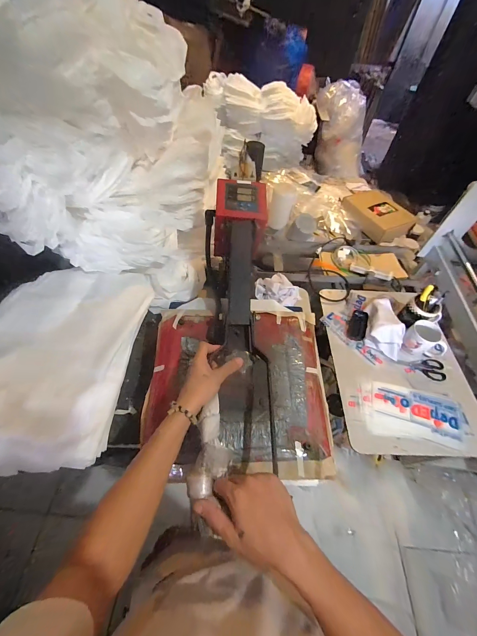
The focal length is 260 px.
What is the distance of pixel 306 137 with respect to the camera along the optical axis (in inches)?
68.49

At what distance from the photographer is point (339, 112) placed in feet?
6.231

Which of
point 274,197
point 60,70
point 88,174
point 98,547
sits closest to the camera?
point 98,547

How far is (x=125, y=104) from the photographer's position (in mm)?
565

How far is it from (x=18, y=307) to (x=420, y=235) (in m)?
1.973

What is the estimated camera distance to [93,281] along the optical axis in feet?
2.508

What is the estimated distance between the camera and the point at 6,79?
496mm

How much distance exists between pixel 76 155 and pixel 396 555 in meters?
1.811

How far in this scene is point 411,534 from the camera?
3.705 feet

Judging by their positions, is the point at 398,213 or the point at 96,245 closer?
the point at 96,245

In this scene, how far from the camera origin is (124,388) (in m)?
0.701

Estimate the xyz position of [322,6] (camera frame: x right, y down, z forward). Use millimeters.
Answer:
(537, -1995, 1646)

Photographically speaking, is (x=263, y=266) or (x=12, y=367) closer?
(x=12, y=367)

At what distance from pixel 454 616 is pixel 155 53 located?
6.707 feet

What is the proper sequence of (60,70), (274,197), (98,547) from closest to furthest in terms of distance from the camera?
(98,547)
(60,70)
(274,197)

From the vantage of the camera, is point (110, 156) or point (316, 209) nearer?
point (110, 156)

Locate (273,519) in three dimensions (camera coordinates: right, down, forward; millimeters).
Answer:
(45, 260, 332)

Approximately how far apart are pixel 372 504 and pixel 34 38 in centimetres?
182.6

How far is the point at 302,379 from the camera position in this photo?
578 millimetres

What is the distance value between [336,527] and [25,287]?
151.5 centimetres

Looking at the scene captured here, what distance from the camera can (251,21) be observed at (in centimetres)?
149.3

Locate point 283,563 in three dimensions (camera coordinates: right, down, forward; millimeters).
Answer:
(55, 296, 310)

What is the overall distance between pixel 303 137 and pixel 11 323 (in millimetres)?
1923
